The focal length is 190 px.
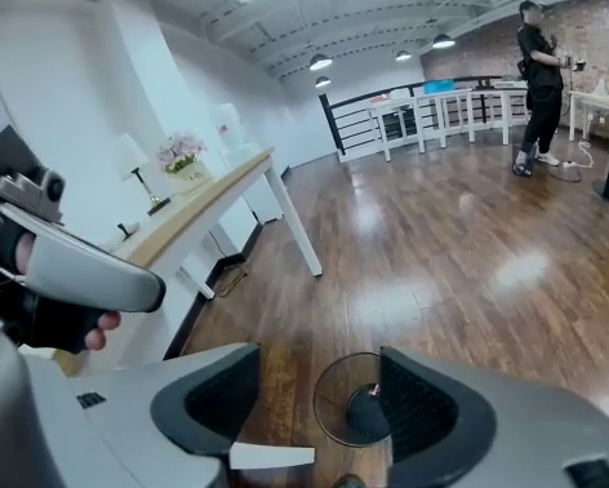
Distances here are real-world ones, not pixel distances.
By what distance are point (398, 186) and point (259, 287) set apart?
1530mm

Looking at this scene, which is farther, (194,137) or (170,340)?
(170,340)

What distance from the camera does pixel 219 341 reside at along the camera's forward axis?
1.050 meters

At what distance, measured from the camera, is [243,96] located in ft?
10.476

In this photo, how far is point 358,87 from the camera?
4.925 m

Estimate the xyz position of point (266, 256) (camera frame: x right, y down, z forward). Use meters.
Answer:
(-0.321, 0.102, 1.625)

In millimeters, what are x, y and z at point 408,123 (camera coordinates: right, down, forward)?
(1730, -2100, 2760)

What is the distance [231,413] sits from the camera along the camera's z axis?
0.062 meters

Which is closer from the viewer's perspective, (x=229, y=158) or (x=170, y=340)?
(x=170, y=340)

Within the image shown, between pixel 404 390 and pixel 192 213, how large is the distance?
367 mm

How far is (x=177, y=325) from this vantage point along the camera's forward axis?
115.0cm

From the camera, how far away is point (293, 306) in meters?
1.052

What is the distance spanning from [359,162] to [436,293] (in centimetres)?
262.4

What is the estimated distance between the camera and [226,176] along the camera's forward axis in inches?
17.25

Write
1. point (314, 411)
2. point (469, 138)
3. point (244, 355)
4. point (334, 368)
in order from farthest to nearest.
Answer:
point (469, 138)
point (314, 411)
point (334, 368)
point (244, 355)

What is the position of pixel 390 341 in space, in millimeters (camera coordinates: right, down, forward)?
(338, 391, 677)

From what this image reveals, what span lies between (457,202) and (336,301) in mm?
1157

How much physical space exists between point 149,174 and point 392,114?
3468mm

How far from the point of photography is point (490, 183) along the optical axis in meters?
1.155

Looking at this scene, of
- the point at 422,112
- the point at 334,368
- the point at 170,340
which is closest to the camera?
the point at 334,368

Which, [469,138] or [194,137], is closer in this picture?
[194,137]

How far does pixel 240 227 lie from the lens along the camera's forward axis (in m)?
1.769

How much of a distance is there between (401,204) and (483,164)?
112.9cm
